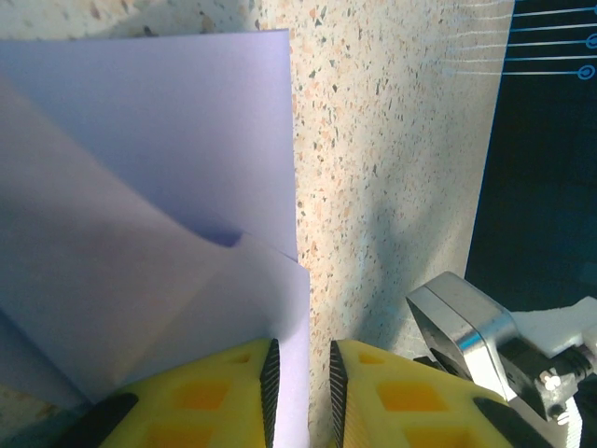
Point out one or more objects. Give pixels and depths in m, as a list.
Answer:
- brushed metal block (462, 322): 0.133 m

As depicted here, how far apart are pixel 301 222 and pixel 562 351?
0.321ft

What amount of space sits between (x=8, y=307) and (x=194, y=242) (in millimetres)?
31

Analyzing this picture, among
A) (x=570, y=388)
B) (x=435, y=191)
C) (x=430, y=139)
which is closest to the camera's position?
(x=570, y=388)

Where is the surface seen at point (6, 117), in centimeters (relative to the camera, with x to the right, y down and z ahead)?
(-3.7, -1.3, 4.5)

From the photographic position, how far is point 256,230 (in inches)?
3.48

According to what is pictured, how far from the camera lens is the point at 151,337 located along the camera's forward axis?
0.068 m

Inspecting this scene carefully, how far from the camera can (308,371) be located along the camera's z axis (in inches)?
5.28

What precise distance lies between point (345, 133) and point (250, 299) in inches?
2.57

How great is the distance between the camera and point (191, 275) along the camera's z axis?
7.3 centimetres

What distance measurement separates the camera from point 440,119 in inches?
9.05

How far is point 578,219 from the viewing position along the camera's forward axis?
1.687 ft

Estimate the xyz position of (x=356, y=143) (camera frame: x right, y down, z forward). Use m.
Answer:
(0.021, -0.029, 0.133)

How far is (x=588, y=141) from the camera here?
48.6 cm

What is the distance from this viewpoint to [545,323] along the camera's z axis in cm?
12.6

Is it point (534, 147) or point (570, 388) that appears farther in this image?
point (534, 147)

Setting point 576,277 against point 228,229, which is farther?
point 576,277

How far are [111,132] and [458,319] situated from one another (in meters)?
0.129
